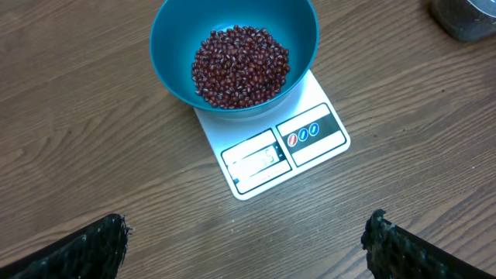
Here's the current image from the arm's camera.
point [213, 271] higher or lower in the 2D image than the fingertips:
lower
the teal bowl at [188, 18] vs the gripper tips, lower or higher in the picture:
higher
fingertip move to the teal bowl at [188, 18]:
left by 0.069 m, then up by 0.072 m, then forward by 0.250 m
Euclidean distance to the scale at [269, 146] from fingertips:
0.205 m
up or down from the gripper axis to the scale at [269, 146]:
down
